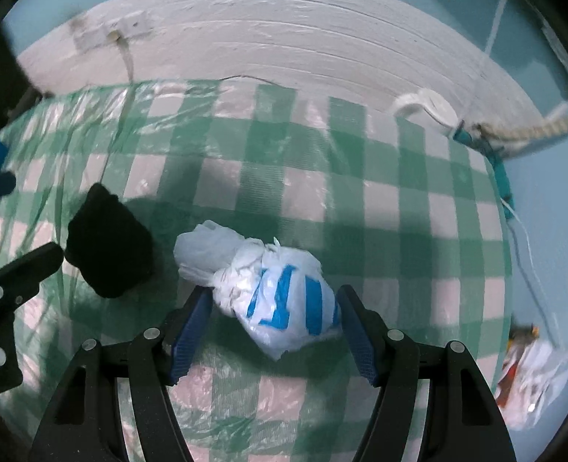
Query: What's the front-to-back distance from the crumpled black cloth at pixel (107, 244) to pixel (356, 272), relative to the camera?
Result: 45 mm
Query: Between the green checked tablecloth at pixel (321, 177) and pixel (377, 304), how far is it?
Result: 94 mm
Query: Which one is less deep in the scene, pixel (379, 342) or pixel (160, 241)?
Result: pixel (379, 342)
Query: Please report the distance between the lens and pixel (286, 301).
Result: 91 mm
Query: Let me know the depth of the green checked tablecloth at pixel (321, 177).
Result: 153 mm
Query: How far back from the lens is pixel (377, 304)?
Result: 138 mm
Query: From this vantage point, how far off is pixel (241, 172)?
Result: 149 mm
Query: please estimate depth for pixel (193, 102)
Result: 148 mm
